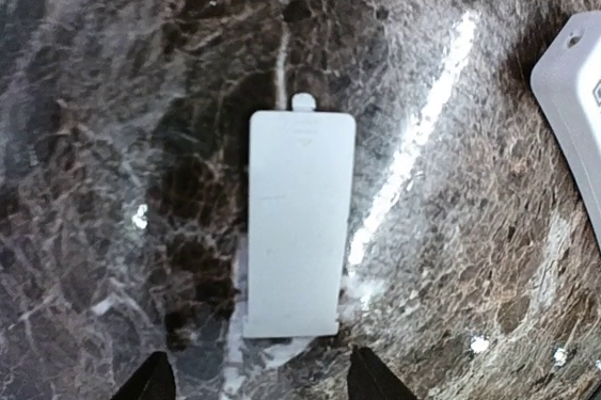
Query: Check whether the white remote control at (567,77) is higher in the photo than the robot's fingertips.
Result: Yes.
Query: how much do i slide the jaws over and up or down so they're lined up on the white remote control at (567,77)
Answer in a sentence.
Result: You point straight at the white remote control at (567,77) after moving 0.092 m right and 0.081 m up.
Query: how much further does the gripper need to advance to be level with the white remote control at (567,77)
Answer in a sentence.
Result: Depth-wise, along the approach, the white remote control at (567,77) lies in front of the fingers by 0.023 m.
